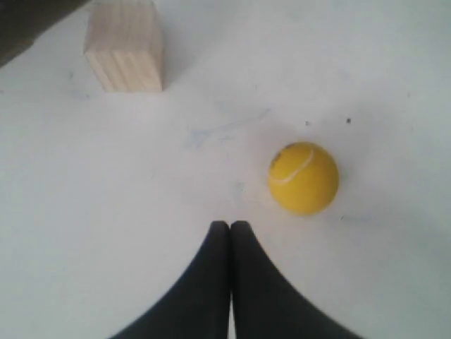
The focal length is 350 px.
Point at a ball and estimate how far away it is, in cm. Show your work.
Position in the image: (303, 179)
Opposite edges: (272, 161), (335, 195)
Span in the image = sqrt((335 - 272)^2 + (195 - 161)^2) = 72 px
True span ≈ 5.8 cm
Depth = focal length * true span / span in the image = 350 * 5.8 / 72 = 28.2 cm
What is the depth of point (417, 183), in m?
0.330
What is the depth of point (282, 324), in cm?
6.2
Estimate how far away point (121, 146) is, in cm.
34.5
